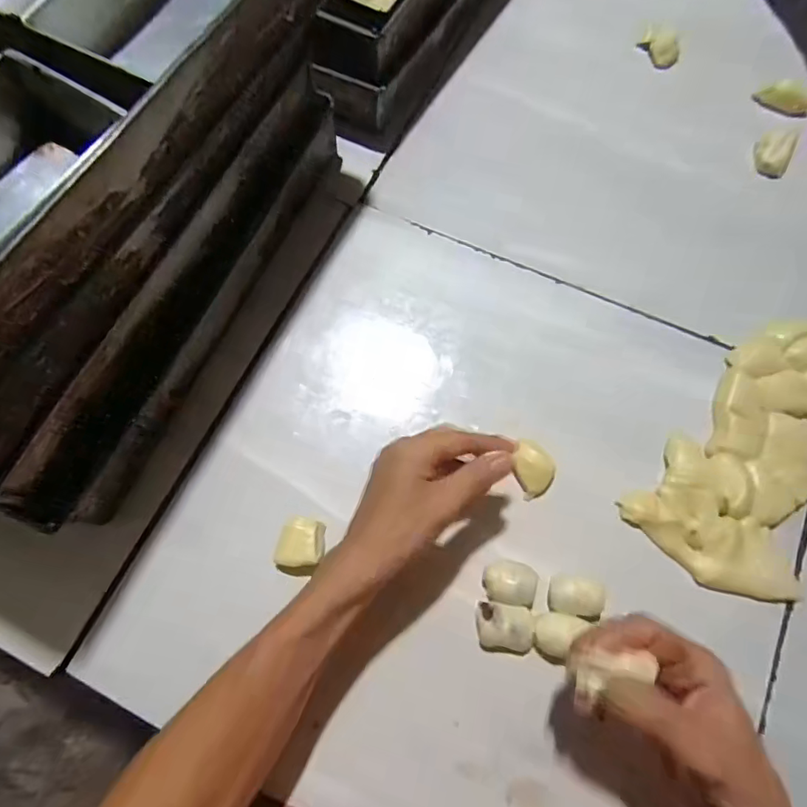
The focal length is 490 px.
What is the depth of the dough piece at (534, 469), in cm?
41.7
